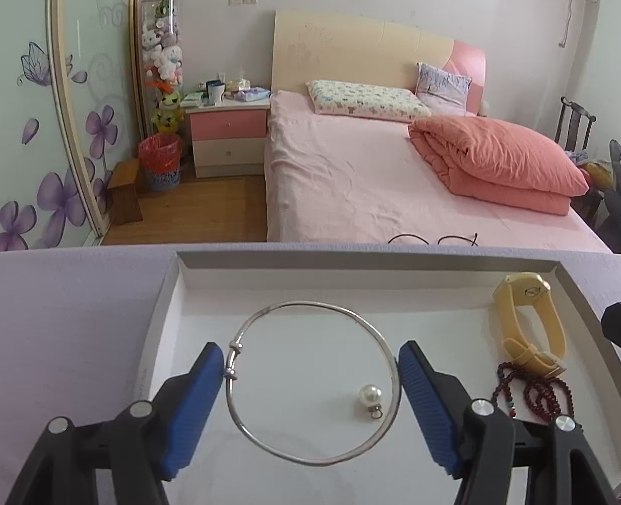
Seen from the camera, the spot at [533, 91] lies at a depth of 185 cm.
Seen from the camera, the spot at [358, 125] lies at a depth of 138 cm.
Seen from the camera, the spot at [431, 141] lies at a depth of 118 cm.
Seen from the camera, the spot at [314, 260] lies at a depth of 20 cm.
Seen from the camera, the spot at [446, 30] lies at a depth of 156 cm.
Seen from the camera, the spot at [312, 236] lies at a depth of 73 cm.
